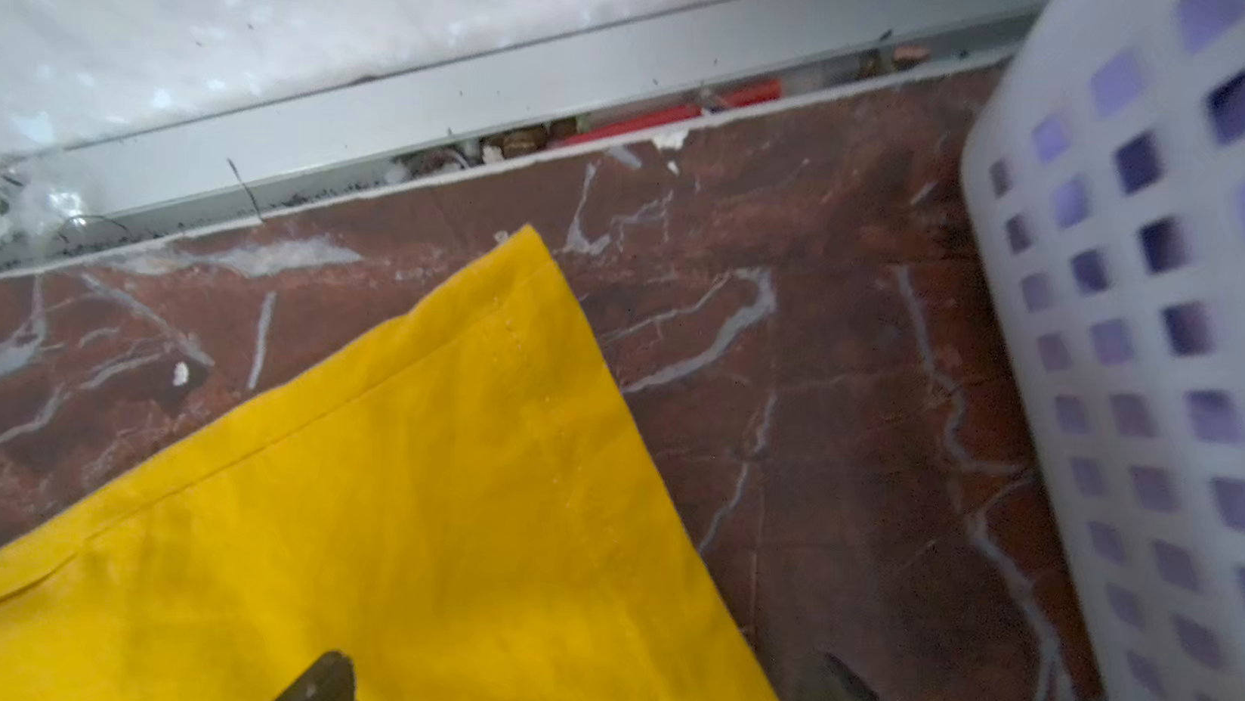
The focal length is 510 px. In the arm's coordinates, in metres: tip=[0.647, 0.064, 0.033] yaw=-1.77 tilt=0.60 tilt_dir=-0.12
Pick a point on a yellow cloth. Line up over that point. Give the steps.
Yellow cloth: pixel (424, 511)
Where the gripper would land: (567, 649)
Error right in the image ≈ -0.031 m
Error up in the image ≈ 0.027 m
Image right, in the arm's axes = (cos(yaw), sin(yaw)) = (cos(-1.77), sin(-1.77)) = (-0.198, -0.980)
Image up, in the arm's axes = (-sin(yaw), cos(yaw)) = (0.980, -0.198)
Move = error right * image right + error up * image up = -0.031 * (-0.198, -0.980) + 0.027 * (0.980, -0.198) = (0.033, 0.025) m
Goal = tip + move = (0.647, 0.064) + (0.033, 0.025) = (0.680, 0.089) m
Length of the move = sqrt(0.033^2 + 0.025^2) = 0.041 m
Lined up already (within 0.02 m)? 0.041 >= 0.02, so no
